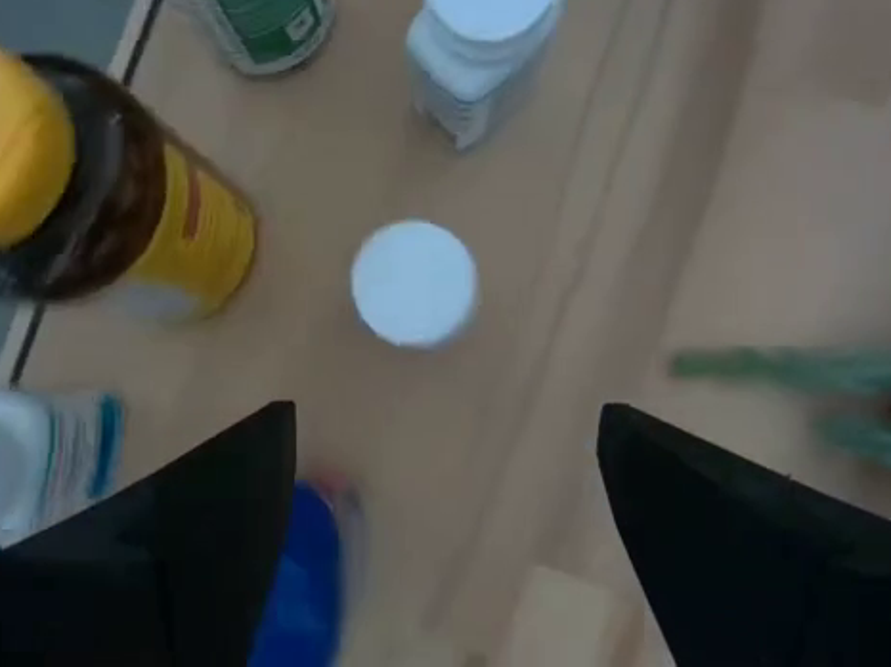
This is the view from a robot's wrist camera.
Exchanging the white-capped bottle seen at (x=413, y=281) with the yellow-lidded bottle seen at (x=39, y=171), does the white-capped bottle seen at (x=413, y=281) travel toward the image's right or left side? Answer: Left.
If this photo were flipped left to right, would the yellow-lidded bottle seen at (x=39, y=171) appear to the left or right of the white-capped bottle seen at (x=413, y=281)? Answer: Right.
